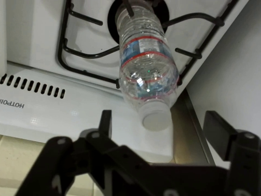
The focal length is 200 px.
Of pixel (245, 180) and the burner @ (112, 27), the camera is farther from the burner @ (112, 27).
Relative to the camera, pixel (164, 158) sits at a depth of 14.8 inches.
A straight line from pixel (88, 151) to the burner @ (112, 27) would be 10.5 inches long.
